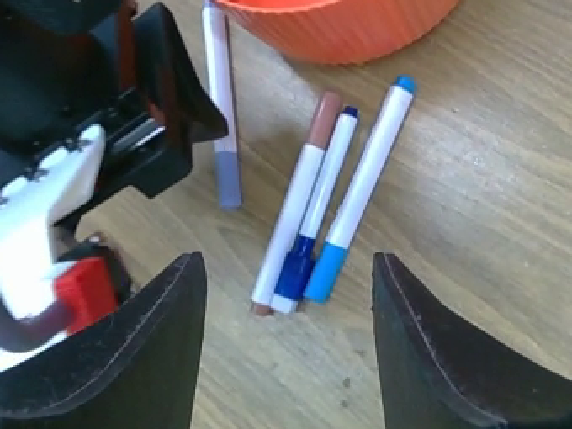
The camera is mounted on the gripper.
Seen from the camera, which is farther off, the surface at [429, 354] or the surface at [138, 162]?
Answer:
the surface at [138, 162]
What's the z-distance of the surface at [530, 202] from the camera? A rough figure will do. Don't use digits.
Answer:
thirty-one centimetres
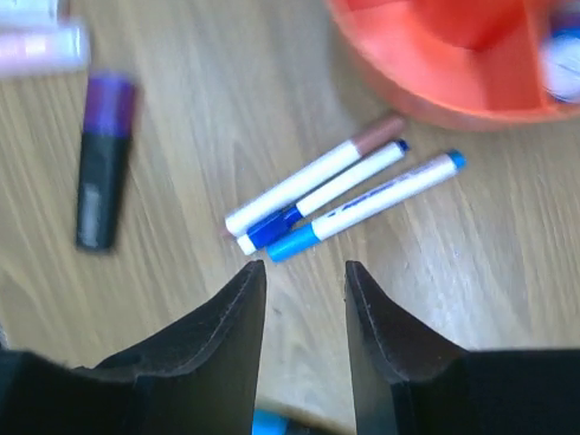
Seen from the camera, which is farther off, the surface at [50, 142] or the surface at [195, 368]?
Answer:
the surface at [50, 142]
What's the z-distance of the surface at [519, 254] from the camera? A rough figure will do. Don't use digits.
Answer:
twenty-six centimetres
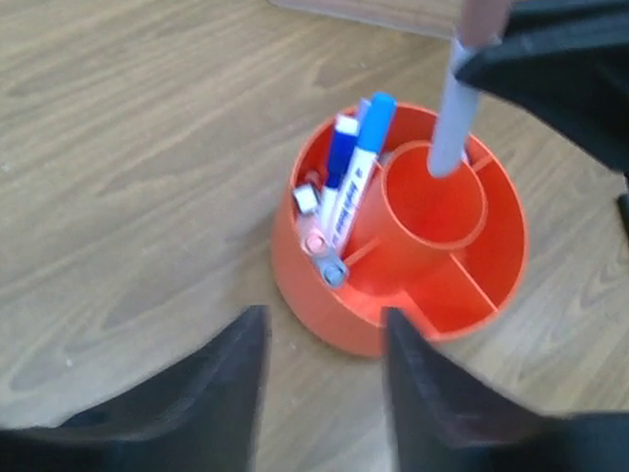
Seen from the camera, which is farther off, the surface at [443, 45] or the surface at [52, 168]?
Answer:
the surface at [443, 45]
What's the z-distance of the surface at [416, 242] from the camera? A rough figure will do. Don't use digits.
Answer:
twenty-eight centimetres
